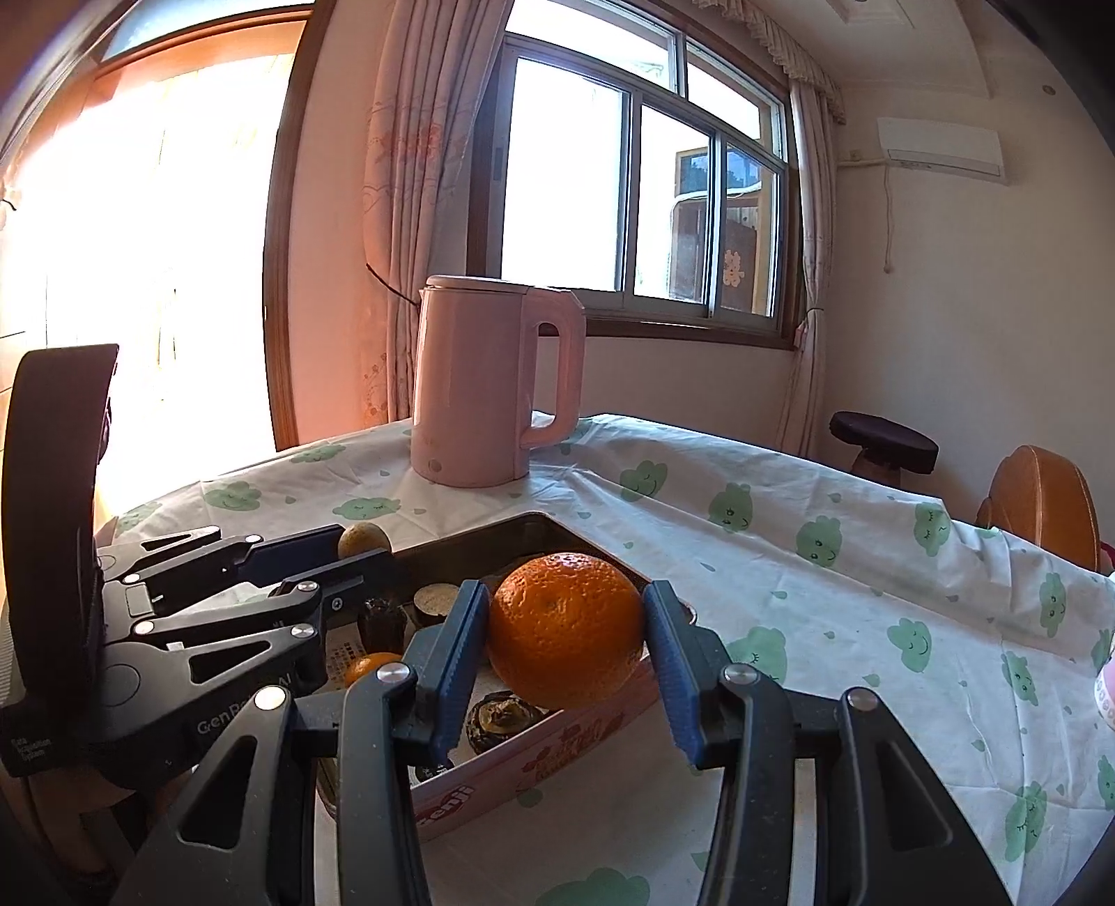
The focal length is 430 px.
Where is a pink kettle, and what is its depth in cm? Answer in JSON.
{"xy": [474, 435], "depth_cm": 43.0}
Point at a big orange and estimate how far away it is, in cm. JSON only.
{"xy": [566, 615], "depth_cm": 10.5}
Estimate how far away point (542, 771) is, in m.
0.16
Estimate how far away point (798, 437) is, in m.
2.06
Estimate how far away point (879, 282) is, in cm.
170.4
